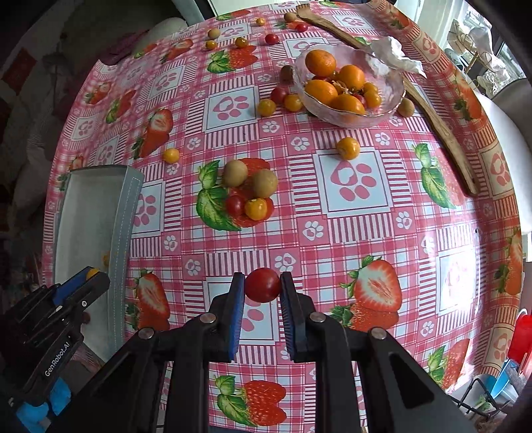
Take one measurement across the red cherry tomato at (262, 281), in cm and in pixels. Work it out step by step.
True span ≈ 2.1 cm
Edges: (262, 267), (262, 303)
Span in pixels = 303 − 267 = 36 px
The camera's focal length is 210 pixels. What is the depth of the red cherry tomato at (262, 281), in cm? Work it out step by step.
Distance from the camera = focal length × true span / span in pixels = 210 × 2.1 / 36 = 12.2 cm
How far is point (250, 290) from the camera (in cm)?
11.5
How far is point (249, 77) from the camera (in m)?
0.238
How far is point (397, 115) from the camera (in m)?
0.189
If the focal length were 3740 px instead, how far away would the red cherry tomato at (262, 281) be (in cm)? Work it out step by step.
Distance from the camera = focal length × true span / span in pixels = 3740 × 2.1 / 36 = 218.2 cm
